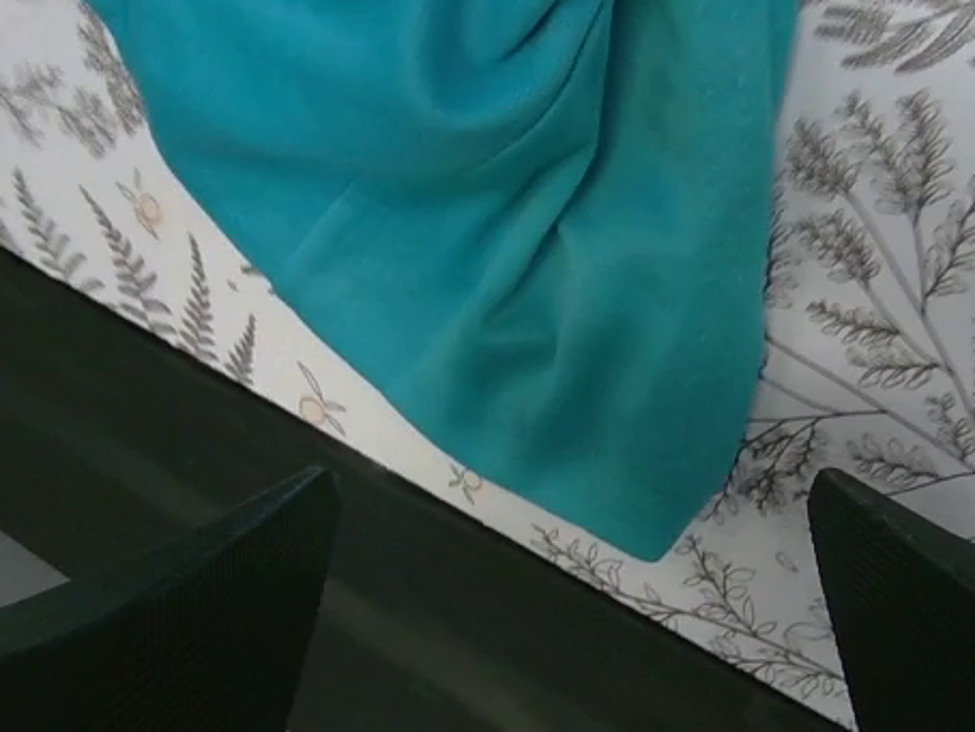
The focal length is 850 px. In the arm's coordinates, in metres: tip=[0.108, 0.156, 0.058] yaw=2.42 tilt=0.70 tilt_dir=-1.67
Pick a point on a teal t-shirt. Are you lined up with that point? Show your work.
Teal t-shirt: pixel (464, 91)
Spot straight below the gripper: (640, 429)
Offset right in the image ~ -0.021 m
Offset up in the image ~ 0.067 m
Image right, in the arm's axes = (cos(yaw), sin(yaw)) = (cos(2.42), sin(2.42)) = (-0.751, 0.661)
Image up, in the arm's axes = (-sin(yaw), cos(yaw)) = (-0.661, -0.751)
Move = offset right * image right + offset up * image up = -0.021 * (-0.751, 0.661) + 0.067 * (-0.661, -0.751) = (-0.029, -0.064) m
Goal = tip + move = (0.108, 0.156) + (-0.029, -0.064) = (0.079, 0.092) m
Distance to move = sqrt((-0.029)**2 + (-0.064)**2) = 0.070 m
Lined up (within 0.02 m)? 0.070 >= 0.02, so no
